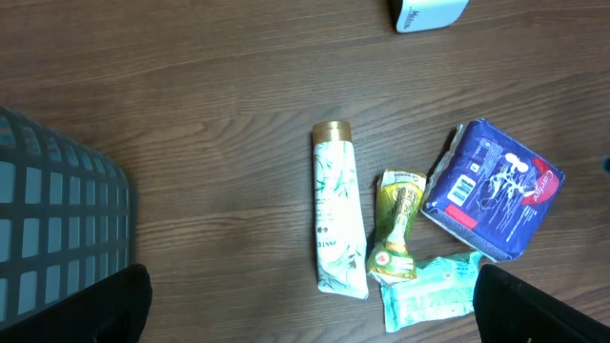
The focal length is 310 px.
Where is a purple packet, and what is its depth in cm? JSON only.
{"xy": [494, 184], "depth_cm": 35.4}
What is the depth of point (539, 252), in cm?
40.4
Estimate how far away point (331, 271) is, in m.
0.354
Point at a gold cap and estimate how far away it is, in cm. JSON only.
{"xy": [331, 131], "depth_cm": 37.6}
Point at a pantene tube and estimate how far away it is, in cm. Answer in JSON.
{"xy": [339, 228], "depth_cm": 36.0}
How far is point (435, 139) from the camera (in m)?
0.421
